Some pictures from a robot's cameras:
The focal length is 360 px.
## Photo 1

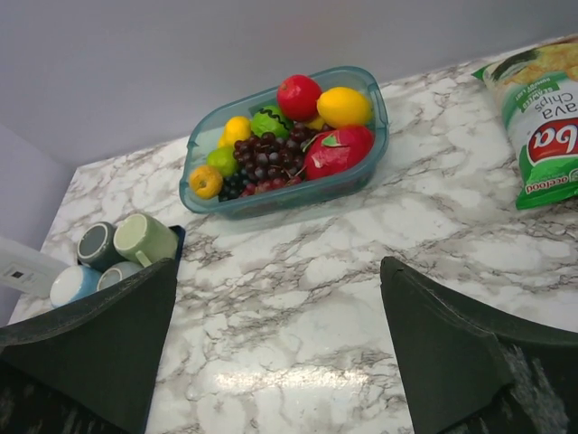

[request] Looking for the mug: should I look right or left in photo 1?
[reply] left
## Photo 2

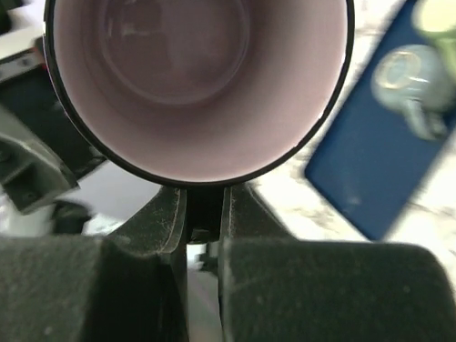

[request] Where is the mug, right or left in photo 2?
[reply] right
